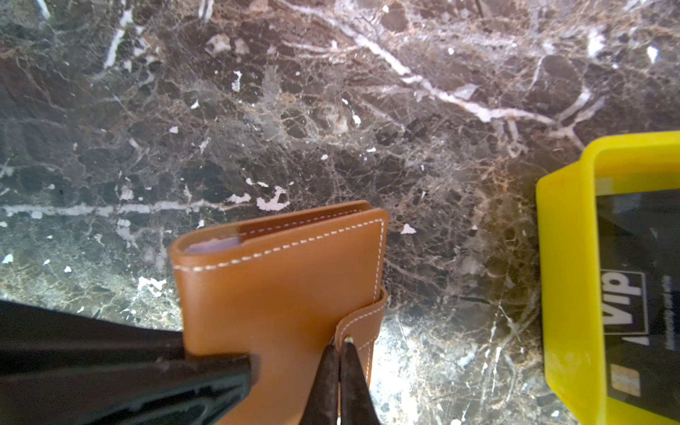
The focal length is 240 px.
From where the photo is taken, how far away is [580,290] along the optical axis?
0.339 ft

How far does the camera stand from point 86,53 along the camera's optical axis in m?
0.160

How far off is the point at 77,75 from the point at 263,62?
0.129 m

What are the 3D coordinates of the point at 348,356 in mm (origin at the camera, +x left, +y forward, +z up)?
(-4, 81, -43)

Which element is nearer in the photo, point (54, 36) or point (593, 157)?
point (593, 157)

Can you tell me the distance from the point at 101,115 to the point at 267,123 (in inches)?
4.51

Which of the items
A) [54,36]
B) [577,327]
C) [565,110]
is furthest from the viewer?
[54,36]

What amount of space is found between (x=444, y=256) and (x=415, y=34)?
127 mm

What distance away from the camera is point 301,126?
0.490ft

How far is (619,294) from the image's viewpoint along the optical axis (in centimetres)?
11.1

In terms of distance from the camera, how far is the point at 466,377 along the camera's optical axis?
141mm

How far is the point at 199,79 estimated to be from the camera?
0.507 ft

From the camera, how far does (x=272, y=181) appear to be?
151 mm

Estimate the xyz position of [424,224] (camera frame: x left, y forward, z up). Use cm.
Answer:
(-5.2, 14.4, -0.2)

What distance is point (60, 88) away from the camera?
0.162m

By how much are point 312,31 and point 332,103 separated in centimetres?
4.5

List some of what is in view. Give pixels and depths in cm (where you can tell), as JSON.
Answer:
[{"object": "yellow tray", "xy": [567, 276], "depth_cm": 11.2}, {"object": "black credit cards", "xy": [640, 294]}]

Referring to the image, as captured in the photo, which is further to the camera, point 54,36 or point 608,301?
point 54,36
